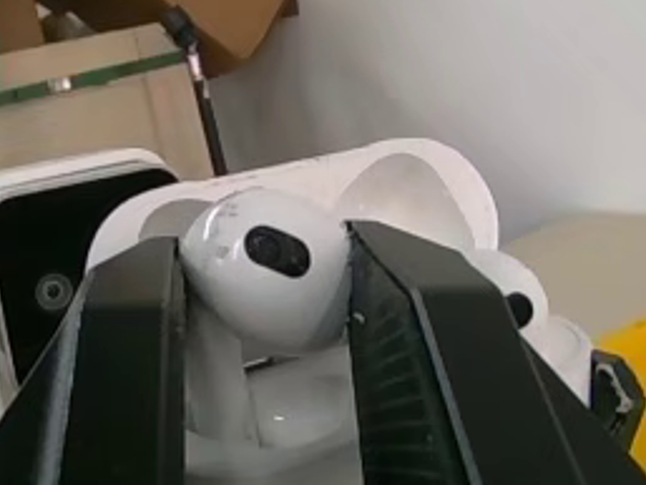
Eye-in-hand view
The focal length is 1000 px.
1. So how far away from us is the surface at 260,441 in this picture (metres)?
Its depth is about 0.097 metres.
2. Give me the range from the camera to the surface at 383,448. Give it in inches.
Looks like 3.2 inches.
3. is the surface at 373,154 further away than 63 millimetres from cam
Yep
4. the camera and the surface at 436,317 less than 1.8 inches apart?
Nope
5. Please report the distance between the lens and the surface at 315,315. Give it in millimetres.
Around 95 millimetres.
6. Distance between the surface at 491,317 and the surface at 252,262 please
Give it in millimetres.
Straight line: 27 millimetres.
